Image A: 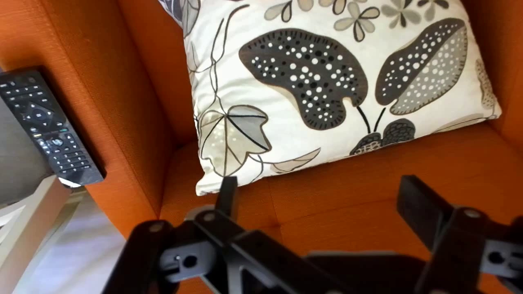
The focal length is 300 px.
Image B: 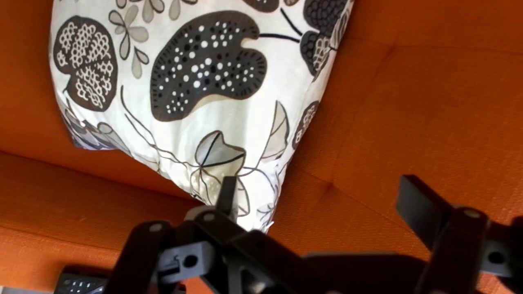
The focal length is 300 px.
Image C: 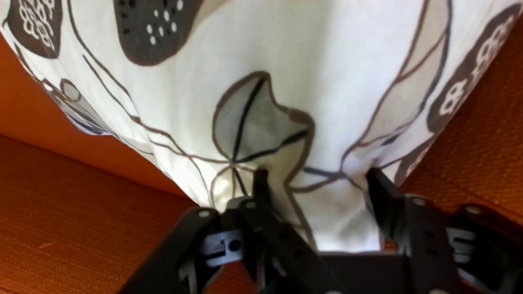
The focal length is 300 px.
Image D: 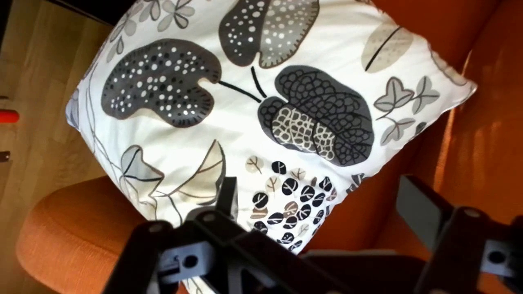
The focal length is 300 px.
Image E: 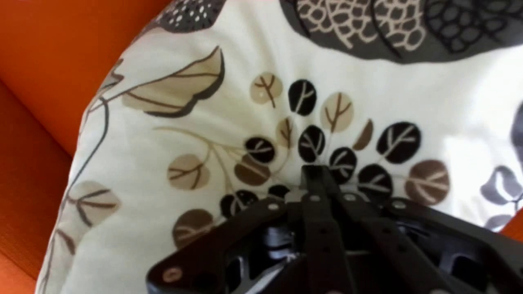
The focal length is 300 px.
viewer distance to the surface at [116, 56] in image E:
41.4cm.
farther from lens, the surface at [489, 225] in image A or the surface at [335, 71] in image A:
The surface at [335, 71] in image A.
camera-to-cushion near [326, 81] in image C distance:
11.7cm.
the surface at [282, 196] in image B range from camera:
45.1cm.
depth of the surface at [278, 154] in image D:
33.6cm.
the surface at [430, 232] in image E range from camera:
10.8cm.
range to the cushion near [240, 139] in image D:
32.4cm.
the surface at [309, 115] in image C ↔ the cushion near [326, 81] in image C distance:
1.6cm.
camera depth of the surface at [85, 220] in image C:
30.9cm.
